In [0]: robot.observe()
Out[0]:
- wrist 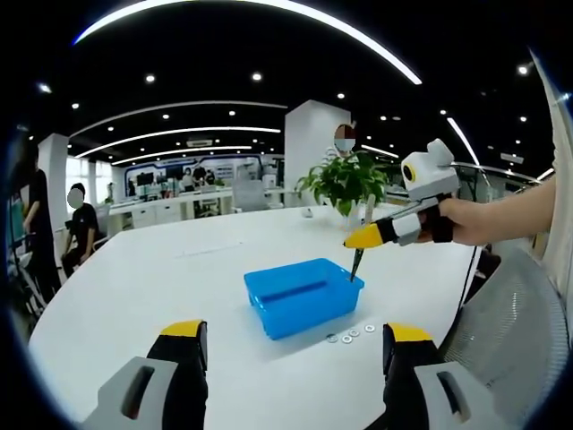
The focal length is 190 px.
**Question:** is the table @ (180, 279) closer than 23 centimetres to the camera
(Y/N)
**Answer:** N

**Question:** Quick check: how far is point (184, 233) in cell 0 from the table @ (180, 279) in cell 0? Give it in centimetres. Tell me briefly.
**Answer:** Just about 42.7 centimetres.

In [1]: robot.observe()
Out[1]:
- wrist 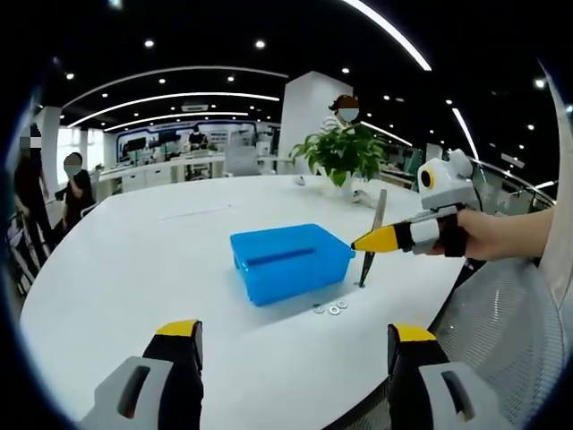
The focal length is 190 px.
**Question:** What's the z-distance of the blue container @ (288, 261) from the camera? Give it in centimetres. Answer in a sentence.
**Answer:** I'd estimate 32.7 centimetres.

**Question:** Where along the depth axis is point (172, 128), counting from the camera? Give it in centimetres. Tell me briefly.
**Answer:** Maybe 369.8 centimetres.

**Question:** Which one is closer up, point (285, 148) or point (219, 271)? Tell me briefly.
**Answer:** Looks like point (219, 271).

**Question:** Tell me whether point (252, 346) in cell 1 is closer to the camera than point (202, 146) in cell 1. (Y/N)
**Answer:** Y

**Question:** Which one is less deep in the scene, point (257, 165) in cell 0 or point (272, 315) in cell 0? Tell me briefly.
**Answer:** Looks like point (272, 315) in cell 0.

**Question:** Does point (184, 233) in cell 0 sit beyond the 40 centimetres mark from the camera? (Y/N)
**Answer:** Y

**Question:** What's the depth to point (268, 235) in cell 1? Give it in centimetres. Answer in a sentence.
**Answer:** Point (268, 235) in cell 1 sits about 32.0 centimetres away.

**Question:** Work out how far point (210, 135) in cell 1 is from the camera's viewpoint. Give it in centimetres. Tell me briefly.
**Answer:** Roughly 415.2 centimetres.

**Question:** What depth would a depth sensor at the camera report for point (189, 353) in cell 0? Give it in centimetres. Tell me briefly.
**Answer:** Approximately 6.3 centimetres.

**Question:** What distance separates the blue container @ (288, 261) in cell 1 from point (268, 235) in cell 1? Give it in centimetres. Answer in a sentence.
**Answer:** I get 5.8 centimetres.

